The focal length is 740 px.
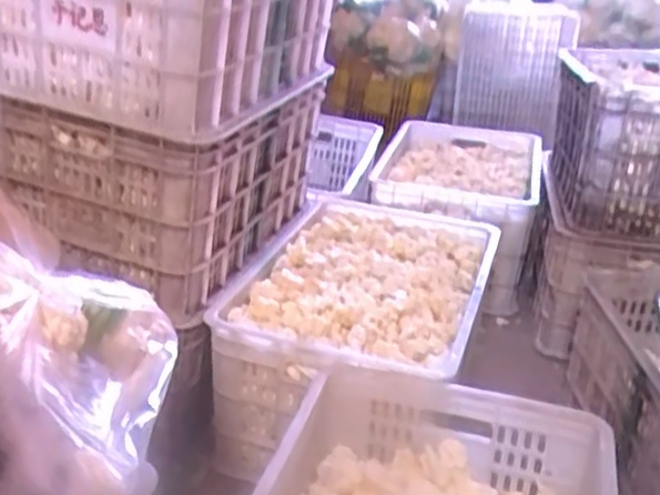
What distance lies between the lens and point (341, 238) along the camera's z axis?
4.454ft

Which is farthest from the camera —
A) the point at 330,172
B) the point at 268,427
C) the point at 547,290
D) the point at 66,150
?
the point at 330,172

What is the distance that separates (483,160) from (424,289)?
75.5cm

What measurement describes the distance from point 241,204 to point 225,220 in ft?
0.17

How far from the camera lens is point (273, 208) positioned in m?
1.31

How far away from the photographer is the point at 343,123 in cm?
214.5

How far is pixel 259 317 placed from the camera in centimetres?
110.8

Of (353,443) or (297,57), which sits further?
(297,57)

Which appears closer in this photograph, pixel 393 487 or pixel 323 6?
pixel 393 487

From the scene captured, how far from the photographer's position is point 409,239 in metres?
1.38

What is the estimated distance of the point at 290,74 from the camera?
1195 millimetres

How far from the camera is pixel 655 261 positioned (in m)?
1.37

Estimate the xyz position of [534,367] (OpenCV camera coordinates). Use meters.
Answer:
(0.431, 0.255, 1.573)

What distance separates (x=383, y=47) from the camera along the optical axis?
276.0 cm

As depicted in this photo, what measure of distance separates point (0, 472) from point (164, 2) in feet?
2.52

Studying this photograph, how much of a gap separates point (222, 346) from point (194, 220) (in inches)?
7.86

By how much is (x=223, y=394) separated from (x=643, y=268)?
805 millimetres

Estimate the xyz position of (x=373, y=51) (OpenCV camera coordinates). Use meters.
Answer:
(0.166, -0.753, 2.844)

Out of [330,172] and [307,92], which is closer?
[307,92]

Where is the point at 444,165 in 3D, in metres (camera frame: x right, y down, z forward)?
(0.301, -0.215, 1.956)

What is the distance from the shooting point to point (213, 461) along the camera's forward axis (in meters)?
1.18

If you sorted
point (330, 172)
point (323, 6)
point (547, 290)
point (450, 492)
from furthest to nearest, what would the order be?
point (330, 172)
point (547, 290)
point (323, 6)
point (450, 492)

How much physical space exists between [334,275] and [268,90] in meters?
0.32
